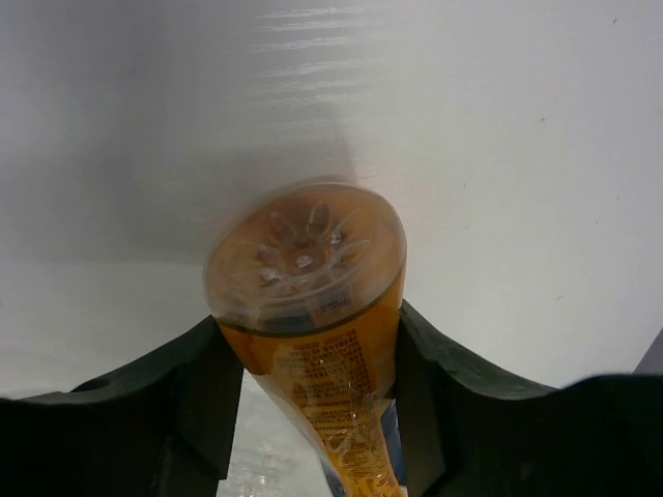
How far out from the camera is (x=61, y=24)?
4.22 inches

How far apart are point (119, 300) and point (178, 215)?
0.150 ft

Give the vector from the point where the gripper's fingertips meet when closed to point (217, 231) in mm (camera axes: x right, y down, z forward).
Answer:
(-39, -27, 7)

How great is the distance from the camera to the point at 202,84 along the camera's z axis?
125 mm

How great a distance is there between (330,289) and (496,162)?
0.105 metres

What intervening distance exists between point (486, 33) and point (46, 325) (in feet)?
0.647

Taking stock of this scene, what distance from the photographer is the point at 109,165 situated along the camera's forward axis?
131 millimetres

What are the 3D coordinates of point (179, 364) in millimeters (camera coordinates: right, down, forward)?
(-33, 25, 88)

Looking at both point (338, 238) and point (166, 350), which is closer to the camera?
point (166, 350)

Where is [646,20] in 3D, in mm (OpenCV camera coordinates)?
(121, -89, 157)

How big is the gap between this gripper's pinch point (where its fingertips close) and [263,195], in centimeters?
4.6

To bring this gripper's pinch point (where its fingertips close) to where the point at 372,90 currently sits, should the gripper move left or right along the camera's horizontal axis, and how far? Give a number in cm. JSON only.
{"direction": "right", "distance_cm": 1.9}

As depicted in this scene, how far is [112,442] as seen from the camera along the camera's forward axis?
6.1 cm

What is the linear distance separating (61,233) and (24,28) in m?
0.063

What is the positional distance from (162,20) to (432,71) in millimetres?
88

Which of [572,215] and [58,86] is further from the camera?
[572,215]

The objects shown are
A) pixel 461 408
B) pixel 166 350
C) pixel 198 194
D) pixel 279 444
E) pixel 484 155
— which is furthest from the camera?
pixel 279 444

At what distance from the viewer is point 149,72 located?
119mm

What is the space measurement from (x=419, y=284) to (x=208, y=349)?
126mm

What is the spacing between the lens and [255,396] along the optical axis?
0.219m

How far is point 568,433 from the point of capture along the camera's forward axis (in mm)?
44

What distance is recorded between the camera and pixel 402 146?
0.158 metres

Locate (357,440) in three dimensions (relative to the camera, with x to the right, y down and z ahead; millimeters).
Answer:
(8, 64, 138)

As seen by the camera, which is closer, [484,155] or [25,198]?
[25,198]

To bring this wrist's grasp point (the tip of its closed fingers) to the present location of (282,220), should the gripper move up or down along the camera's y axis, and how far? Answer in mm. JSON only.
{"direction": "up", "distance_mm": 30}

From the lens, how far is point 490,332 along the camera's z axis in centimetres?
25.3

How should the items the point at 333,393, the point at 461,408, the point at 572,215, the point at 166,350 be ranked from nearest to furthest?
the point at 461,408 < the point at 166,350 < the point at 333,393 < the point at 572,215
